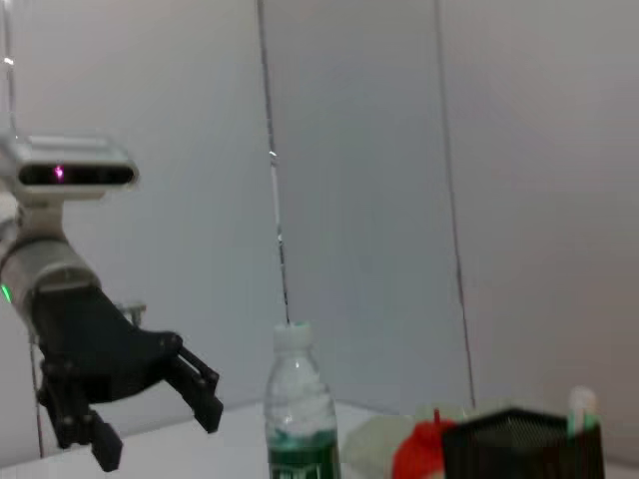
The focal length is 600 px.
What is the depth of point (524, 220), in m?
0.65
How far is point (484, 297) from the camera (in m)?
0.70
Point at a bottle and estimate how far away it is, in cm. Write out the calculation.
Location: (299, 409)
Opposite edges: (264, 404), (333, 399)
Size in the image = √((333 − 264)² + (404 − 399)²) = 69 px
Actual size ≈ 5.7 cm
Depth = focal length × actual size ÷ size in the image = 600 × 5.7 ÷ 69 = 49.6 cm
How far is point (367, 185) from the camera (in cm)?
87.4
